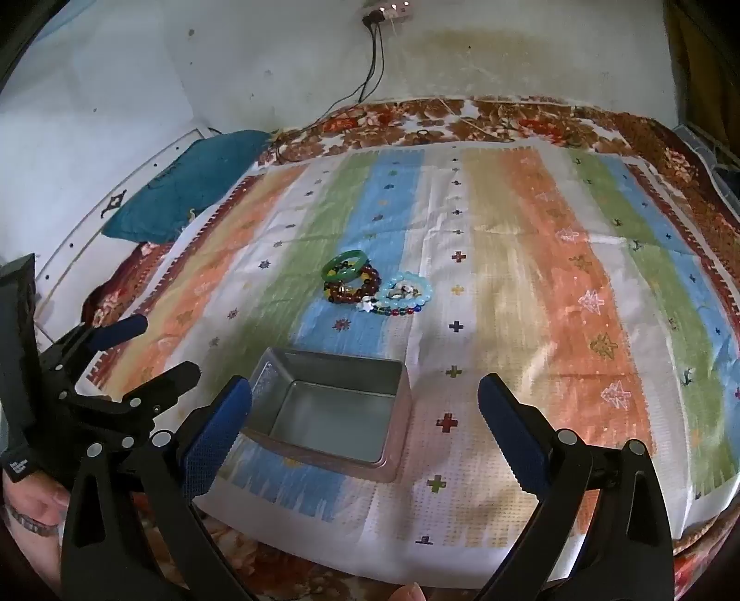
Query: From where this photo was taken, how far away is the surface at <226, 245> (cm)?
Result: The surface at <226, 245> sits about 57.1 centimeters away.
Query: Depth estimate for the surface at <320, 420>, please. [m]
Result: Depth: 0.273 meters.
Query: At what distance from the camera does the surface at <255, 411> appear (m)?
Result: Around 0.250 meters.
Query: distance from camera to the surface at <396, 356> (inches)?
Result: 12.2 inches from the camera.
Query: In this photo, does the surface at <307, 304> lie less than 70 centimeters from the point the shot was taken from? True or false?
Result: True
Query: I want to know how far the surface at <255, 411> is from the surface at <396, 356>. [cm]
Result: Looks like 16.1 centimeters.
